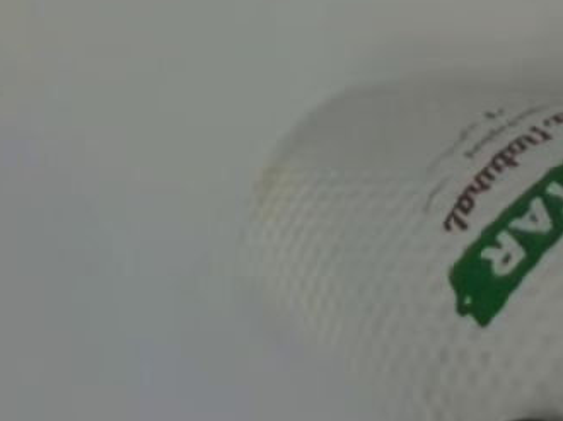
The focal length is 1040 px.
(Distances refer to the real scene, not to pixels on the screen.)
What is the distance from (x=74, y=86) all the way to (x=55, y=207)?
3.7cm

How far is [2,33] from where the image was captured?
330mm

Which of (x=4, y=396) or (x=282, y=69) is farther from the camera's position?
(x=4, y=396)

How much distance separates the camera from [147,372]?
0.290 metres

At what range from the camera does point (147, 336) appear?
289 mm

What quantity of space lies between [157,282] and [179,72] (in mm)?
57

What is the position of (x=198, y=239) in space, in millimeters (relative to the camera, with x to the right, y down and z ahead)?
(-22, 8, 275)

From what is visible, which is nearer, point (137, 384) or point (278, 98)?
point (278, 98)

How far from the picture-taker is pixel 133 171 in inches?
11.45

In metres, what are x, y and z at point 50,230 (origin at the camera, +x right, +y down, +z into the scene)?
(-0.071, 0.006, 0.317)

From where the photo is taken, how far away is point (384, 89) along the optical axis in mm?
234

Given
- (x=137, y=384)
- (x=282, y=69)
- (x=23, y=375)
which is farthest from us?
(x=23, y=375)

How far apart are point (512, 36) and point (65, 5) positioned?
0.147 meters

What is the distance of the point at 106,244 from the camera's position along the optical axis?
11.79 inches

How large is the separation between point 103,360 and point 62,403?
25 mm

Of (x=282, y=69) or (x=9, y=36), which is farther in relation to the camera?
(x=9, y=36)

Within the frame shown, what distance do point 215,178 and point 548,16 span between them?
0.316 ft

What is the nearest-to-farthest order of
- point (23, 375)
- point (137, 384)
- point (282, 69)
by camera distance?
point (282, 69) < point (137, 384) < point (23, 375)

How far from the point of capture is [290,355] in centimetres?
25.5

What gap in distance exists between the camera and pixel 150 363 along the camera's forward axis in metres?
0.289

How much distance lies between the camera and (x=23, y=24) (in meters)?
0.324

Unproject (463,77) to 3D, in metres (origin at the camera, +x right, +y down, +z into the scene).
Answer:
(0.038, -0.028, 0.222)
